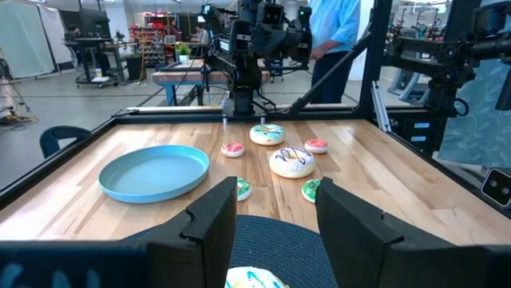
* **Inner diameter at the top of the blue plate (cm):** 17.6
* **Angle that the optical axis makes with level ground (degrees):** 24
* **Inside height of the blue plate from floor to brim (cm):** 2.0
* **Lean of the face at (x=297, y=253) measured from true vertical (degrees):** 88
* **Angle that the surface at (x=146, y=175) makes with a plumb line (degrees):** 89
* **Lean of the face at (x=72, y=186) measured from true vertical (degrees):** 90
